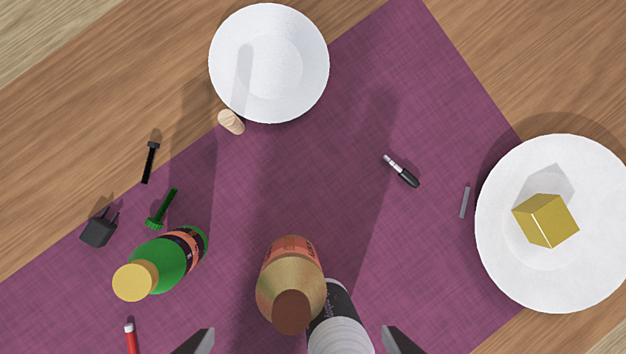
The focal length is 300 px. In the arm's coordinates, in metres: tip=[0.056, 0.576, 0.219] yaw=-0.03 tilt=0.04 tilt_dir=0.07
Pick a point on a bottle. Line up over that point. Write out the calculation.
Bottle: pixel (291, 285)
Where the gripper would land: (293, 226)
Offset right in the image ~ -0.002 m
Offset up in the image ~ -0.026 m
Image right, in the arm's axes = (cos(yaw), sin(yaw)) = (cos(-0.03), sin(-0.03)) = (1.000, -0.030)
Image up, in the arm's axes = (-sin(yaw), cos(yaw)) = (0.030, 1.000)
Move = offset right * image right + offset up * image up = -0.002 * (1.000, -0.030) + (-0.026) * (0.030, 1.000) = (-0.003, -0.026) m
New position = tip + move = (0.056, 0.576) + (-0.003, -0.026) = (0.053, 0.550) m
Distance to move = sqrt((-0.003)**2 + (-0.026)**2) = 0.026 m
Lined up before moving (within 0.02 m)? 0.026 >= 0.02, so no
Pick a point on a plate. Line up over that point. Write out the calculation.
Plate: pixel (269, 63)
Where the gripper would land: (293, 226)
Offset right in the image ~ -0.030 m
Offset up in the image ~ 0.200 m
Image right, in the arm's axes = (cos(yaw), sin(yaw)) = (cos(-0.03), sin(-0.03)) = (1.000, -0.030)
Image up, in the arm's axes = (-sin(yaw), cos(yaw)) = (0.030, 1.000)
Move = offset right * image right + offset up * image up = -0.030 * (1.000, -0.030) + 0.200 * (0.030, 1.000) = (-0.024, 0.201) m
New position = tip + move = (0.056, 0.576) + (-0.024, 0.201) = (0.032, 0.777) m
Distance to move = sqrt((-0.024)**2 + 0.201**2) = 0.202 m
Lined up before moving (within 0.02 m)? 0.202 >= 0.02, so no
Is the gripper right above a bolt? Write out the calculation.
Bolt: pixel (160, 212)
Where the gripper would land: (293, 226)
Offset right in the image ~ -0.154 m
Offset up in the image ~ 0.020 m
Image right, in the arm's axes = (cos(yaw), sin(yaw)) = (cos(-0.03), sin(-0.03)) = (1.000, -0.030)
Image up, in the arm's axes = (-sin(yaw), cos(yaw)) = (0.030, 1.000)
Move = offset right * image right + offset up * image up = -0.154 * (1.000, -0.030) + 0.020 * (0.030, 1.000) = (-0.153, 0.025) m
New position = tip + move = (0.056, 0.576) + (-0.153, 0.025) = (-0.097, 0.601) m
Distance to move = sqrt((-0.153)**2 + 0.025**2) = 0.155 m
Lined up (within 0.02 m)? 0.155 >= 0.02, so no
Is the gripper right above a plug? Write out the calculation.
Plug: pixel (403, 172)
Where the gripper would land: (293, 226)
Offset right in the image ~ 0.134 m
Offset up in the image ~ 0.067 m
Image right, in the arm's axes = (cos(yaw), sin(yaw)) = (cos(-0.03), sin(-0.03)) = (1.000, -0.030)
Image up, in the arm's axes = (-sin(yaw), cos(yaw)) = (0.030, 1.000)
Move = offset right * image right + offset up * image up = 0.134 * (1.000, -0.030) + 0.067 * (0.030, 1.000) = (0.136, 0.063) m
New position = tip + move = (0.056, 0.576) + (0.136, 0.063) = (0.192, 0.639) m
Distance to move = sqrt(0.136**2 + 0.063**2) = 0.150 m
Lined up (within 0.02 m)? 0.150 >= 0.02, so no
